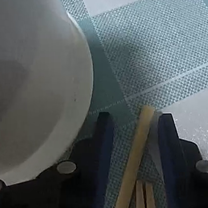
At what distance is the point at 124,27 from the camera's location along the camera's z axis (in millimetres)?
143

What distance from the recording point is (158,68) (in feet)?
0.44

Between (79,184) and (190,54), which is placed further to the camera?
(190,54)

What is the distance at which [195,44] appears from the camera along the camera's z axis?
0.445 feet

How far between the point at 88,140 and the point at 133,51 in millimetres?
63

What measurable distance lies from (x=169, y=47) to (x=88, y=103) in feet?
0.19

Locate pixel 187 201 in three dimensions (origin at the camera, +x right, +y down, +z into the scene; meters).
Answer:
(0.025, 0.032, 0.071)

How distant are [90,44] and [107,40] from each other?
1.0 cm

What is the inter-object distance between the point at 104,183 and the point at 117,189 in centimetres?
3.7

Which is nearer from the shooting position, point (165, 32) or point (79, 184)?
point (79, 184)

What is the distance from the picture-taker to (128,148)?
0.415 ft

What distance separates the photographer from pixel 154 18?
0.14 m

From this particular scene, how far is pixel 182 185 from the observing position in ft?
0.25

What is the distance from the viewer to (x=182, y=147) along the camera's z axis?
92mm

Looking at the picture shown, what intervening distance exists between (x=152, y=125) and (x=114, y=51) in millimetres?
48

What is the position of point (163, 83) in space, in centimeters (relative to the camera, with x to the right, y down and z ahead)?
(3.3, -1.1, 13.2)

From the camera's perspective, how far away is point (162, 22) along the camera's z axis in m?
0.14

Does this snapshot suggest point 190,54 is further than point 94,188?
Yes

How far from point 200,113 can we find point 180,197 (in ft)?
0.22

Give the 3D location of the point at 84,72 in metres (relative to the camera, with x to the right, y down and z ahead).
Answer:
(-0.010, -0.015, 0.118)

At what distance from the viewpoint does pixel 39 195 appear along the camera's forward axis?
2.91 inches
